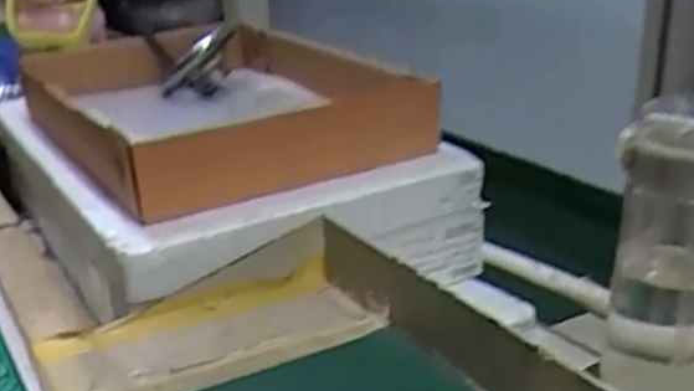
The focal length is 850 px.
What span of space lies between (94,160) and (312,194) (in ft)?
0.638

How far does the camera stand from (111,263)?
568 mm

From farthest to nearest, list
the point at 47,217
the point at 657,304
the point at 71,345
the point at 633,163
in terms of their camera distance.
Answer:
the point at 47,217
the point at 657,304
the point at 633,163
the point at 71,345

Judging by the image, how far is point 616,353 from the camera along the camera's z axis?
0.613m

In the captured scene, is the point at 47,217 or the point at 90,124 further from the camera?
the point at 47,217

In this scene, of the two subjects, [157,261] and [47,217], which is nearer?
[157,261]

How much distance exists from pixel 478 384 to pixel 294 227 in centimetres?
17.2

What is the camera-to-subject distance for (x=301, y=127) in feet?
1.953

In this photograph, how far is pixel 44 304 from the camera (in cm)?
54.0

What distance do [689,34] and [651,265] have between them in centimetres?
17.2

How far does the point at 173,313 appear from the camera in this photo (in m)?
0.519

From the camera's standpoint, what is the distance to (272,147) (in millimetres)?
602

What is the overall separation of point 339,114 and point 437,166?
0.084 m

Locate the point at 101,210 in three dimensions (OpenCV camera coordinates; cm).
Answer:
(-18.1, 1.1, 61.4)

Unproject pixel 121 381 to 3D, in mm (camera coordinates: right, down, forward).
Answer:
(-121, 100, 443)

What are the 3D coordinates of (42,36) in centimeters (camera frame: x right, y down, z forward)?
(-35.3, -18.5, 97.5)

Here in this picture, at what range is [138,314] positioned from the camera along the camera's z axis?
515mm

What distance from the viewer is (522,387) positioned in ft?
1.334

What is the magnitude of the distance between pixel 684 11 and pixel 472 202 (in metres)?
0.195

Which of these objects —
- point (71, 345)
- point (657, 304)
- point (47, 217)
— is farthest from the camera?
point (47, 217)

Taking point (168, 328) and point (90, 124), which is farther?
point (90, 124)

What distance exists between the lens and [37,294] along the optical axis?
1.812 ft
